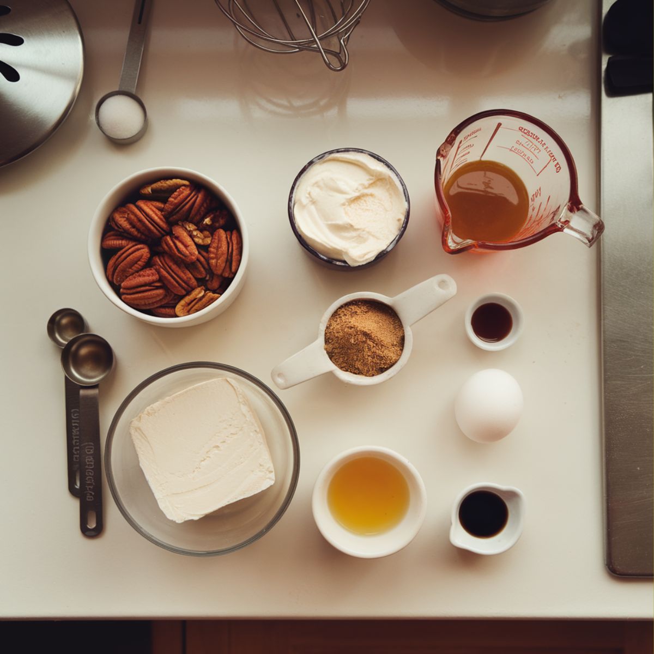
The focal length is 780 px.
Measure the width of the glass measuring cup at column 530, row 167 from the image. 104 millimetres
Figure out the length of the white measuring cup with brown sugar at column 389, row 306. 134 millimetres
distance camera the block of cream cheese 514 millimetres
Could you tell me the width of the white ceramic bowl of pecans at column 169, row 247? 107 millimetres
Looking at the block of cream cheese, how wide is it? 82 millimetres
